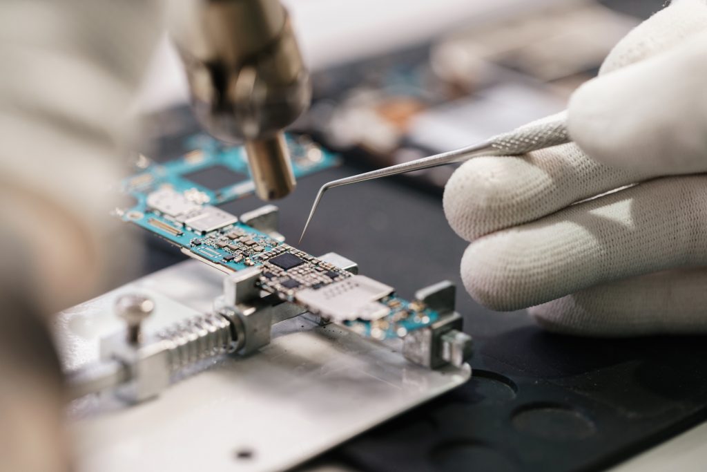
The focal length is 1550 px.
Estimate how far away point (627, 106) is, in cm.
36.7
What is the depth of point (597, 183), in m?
0.394
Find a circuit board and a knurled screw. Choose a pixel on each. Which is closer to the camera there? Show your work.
Circuit board: at (252, 247), depth ≈ 41.0 cm
Knurled screw: at (134, 313), depth ≈ 35.4 cm
Depths: 35.4 < 41.0
Closer to the camera: knurled screw
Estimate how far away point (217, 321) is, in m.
0.378
